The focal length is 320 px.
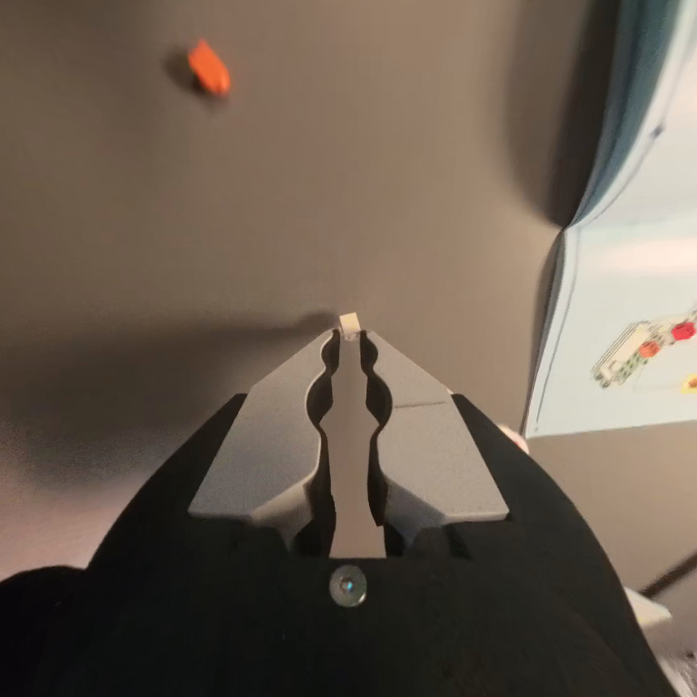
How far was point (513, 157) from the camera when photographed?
0.136m

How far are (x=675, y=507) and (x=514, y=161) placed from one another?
0.957 feet

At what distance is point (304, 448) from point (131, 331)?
0.431 ft

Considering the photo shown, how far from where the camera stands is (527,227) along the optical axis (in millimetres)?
148

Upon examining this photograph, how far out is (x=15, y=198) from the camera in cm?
13.4

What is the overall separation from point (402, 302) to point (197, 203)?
0.327ft

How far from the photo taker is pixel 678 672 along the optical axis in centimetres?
33.4

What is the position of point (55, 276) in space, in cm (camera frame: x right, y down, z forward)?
(-13.2, -3.2, 14.8)

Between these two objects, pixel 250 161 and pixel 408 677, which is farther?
pixel 250 161

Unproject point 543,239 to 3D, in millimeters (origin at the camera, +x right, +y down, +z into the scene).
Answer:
(90, -50, 151)

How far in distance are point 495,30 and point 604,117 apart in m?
0.055

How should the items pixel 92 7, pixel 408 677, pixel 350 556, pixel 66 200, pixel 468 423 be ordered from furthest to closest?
pixel 350 556, pixel 66 200, pixel 92 7, pixel 468 423, pixel 408 677

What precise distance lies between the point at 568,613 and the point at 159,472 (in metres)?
0.081

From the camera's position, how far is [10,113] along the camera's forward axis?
0.123 meters

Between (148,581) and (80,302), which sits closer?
(148,581)

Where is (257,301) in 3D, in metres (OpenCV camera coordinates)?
(-0.044, -0.022, 0.157)

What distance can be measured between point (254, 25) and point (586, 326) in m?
0.192

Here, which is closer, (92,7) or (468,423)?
(468,423)

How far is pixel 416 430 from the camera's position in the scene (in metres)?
0.083

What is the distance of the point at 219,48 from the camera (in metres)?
0.118

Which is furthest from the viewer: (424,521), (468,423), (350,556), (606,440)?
(350,556)

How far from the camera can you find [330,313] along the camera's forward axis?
0.162 meters

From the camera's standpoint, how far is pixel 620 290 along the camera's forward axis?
0.160 metres
